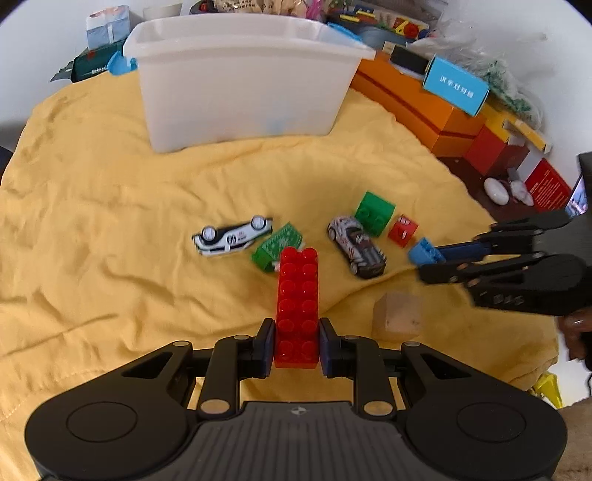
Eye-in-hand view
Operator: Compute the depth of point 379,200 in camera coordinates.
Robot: 9.6 inches
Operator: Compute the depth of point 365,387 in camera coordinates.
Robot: 2.7 inches
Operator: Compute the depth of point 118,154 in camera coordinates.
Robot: 10.0 inches
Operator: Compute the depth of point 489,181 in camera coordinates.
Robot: 15.0 inches
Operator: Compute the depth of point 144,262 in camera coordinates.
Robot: 7.6 inches
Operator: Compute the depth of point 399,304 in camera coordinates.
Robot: 7.4 inches
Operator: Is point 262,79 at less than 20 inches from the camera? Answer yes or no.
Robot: yes
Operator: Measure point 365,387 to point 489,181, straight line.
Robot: 19.0 inches
